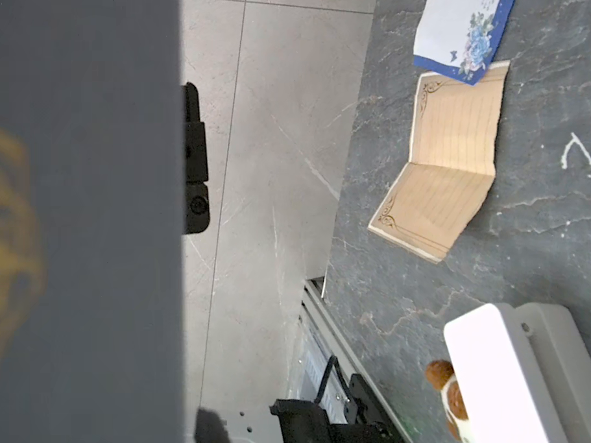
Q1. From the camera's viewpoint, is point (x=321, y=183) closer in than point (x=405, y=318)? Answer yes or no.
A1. no

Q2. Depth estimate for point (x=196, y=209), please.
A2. 213 mm

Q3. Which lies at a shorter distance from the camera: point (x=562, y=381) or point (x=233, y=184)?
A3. point (x=562, y=381)

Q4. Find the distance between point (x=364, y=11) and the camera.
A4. 716 mm

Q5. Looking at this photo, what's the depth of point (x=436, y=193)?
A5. 503 mm

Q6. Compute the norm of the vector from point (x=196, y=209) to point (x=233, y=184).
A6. 543 mm

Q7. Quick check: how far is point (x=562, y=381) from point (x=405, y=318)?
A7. 213 mm

